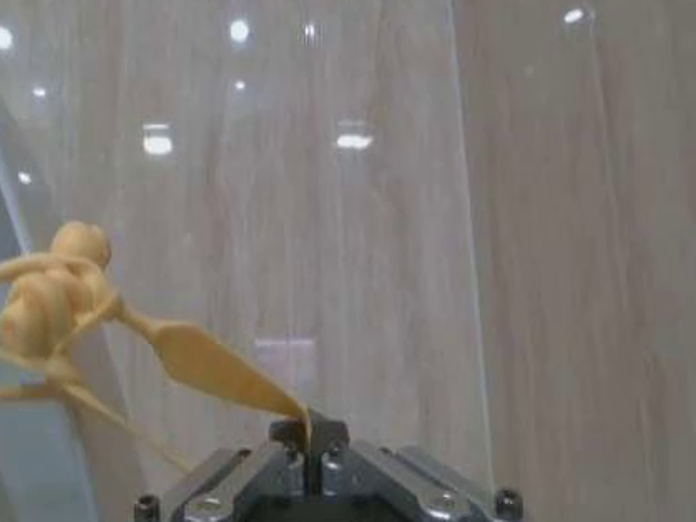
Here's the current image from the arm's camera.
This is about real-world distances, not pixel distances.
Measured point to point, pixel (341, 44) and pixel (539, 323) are 32.2 cm apart.
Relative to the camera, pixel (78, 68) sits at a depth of 59.8 cm.
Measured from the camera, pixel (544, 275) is 52.4 cm away.
